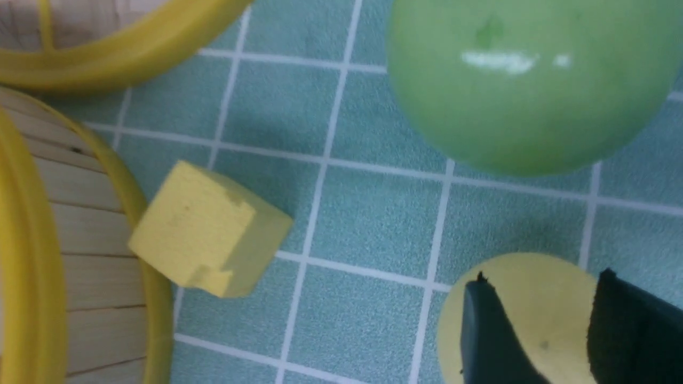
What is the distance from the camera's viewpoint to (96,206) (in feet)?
0.560

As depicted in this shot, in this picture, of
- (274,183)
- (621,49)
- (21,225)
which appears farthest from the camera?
(274,183)

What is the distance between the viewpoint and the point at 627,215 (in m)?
0.157

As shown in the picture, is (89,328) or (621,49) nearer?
(621,49)

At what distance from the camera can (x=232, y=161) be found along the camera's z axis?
19.4 cm

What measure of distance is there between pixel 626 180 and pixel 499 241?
0.147 ft

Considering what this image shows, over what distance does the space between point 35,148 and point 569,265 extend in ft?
0.554

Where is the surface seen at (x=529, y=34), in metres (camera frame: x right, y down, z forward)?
(0.040, -0.038, 0.110)

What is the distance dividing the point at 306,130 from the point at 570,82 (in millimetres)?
102

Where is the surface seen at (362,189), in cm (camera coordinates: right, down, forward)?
(0.4, -0.4, 17.9)

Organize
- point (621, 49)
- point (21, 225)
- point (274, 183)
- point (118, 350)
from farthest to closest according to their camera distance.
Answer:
point (274, 183), point (118, 350), point (21, 225), point (621, 49)

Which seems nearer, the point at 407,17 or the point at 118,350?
the point at 407,17

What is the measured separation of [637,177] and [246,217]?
0.415 feet

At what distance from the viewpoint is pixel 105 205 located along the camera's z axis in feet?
0.575

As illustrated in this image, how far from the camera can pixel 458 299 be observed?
0.145 m

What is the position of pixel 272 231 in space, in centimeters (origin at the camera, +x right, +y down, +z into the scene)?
(-2.8, 1.1, 17.0)

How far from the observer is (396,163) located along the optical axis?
0.177 meters

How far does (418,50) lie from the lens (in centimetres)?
12.5

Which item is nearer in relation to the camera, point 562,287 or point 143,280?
point 562,287

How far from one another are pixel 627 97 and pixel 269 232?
0.373ft

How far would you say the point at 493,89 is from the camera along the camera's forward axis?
0.386ft

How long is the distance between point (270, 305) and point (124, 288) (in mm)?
51

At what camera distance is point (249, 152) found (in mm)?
192
